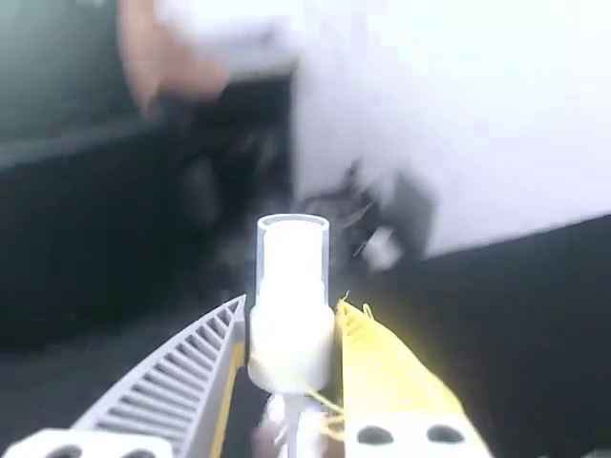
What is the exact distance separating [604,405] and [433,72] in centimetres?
89.1

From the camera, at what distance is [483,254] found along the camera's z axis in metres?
0.603

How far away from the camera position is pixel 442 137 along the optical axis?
1.122m

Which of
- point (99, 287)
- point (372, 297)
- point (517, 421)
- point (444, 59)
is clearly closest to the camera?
point (517, 421)

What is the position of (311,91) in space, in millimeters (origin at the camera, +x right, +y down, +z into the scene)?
(70, -519, 1701)

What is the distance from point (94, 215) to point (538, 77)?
2.704 feet

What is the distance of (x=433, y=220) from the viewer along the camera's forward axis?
122.9cm

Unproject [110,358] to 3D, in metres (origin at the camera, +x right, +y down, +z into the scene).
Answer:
(-0.208, 0.153, 0.494)

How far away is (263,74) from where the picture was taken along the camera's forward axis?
1683mm

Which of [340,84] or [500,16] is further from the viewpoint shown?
[340,84]

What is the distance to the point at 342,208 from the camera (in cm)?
165.5

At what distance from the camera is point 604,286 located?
0.537 metres

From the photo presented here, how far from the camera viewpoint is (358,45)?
1.424 metres

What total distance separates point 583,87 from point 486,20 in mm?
275

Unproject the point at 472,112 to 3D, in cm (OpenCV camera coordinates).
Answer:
(41.0, -25.6, 100.0)

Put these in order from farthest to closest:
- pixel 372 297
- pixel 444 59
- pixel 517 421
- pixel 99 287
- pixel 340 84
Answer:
pixel 340 84 > pixel 444 59 > pixel 99 287 > pixel 372 297 > pixel 517 421

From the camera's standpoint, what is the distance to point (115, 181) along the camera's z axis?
677mm

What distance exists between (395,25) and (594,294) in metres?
0.944

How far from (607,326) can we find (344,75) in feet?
4.132

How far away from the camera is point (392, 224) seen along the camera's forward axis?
4.757ft

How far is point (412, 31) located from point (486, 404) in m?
1.008

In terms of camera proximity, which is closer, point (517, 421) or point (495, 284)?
point (517, 421)
